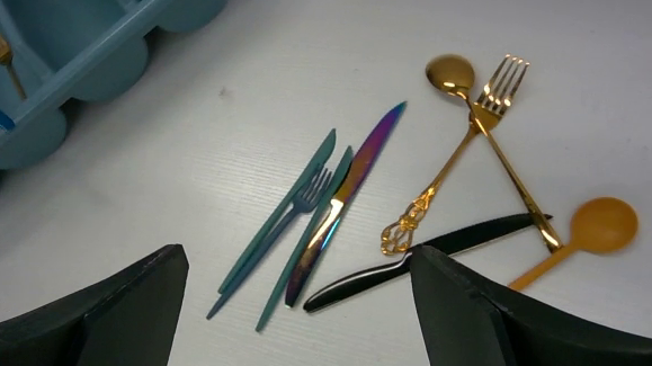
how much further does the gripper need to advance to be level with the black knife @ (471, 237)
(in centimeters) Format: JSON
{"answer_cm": 13.1}
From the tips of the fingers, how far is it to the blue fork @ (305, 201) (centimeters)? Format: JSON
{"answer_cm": 26.5}
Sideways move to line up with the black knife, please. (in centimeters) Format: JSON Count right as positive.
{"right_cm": 14.4}
